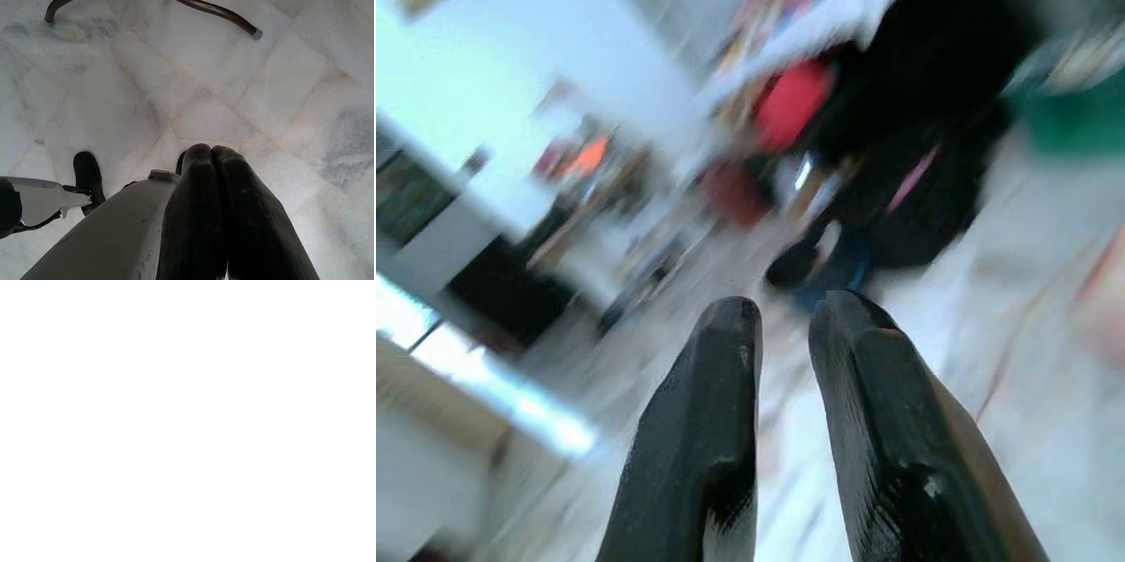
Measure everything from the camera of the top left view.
I want to know how far the surface at (124, 61) is from the camera.
68.1 centimetres
Estimate, in the real 3D scene, the distance from the tiled floor at (263, 88) to the curved table leg at (221, 11).
22.2 centimetres
Along the viewing direction, how far away is the surface at (225, 151)?
8.6 centimetres
farther from camera: the curved table leg at (221, 11) than the tiled floor at (263, 88)? Yes or no?
No
What depth would a depth sensor at the camera report for the surface at (307, 53)?
62.9 centimetres
